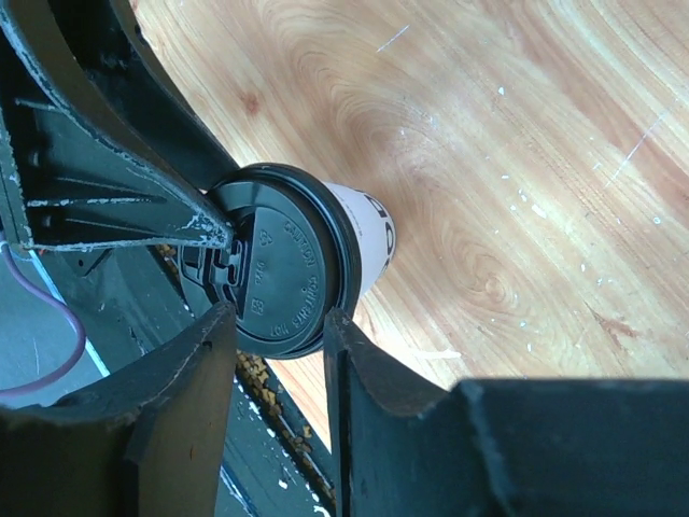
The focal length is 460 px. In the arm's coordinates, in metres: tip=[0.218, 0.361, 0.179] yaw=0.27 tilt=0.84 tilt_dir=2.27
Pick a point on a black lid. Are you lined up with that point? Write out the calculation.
Black lid: at (286, 274)
Going straight down, the gripper lands at: (332, 285)
Offset right in the picture ≈ -0.020 m
Offset up in the picture ≈ 0.004 m
Picture right, in the arm's axes = (cos(yaw), sin(yaw)) = (cos(0.27), sin(0.27)) = (0.964, 0.267)
Picture up, in the arm's axes = (-sin(yaw), cos(yaw)) = (-0.267, 0.964)
Move = offset right × picture right + offset up × picture up = -0.020 × (0.964, 0.267) + 0.004 × (-0.267, 0.964) = (-0.020, -0.001) m
Target = tip + move = (0.218, 0.361) + (-0.020, -0.001) = (0.198, 0.360) m
Distance to move = √((-0.020)² + (-0.001)²) = 0.02002 m
Lined up (within 0.02 m)? 0.02002 ≥ 0.02, so no
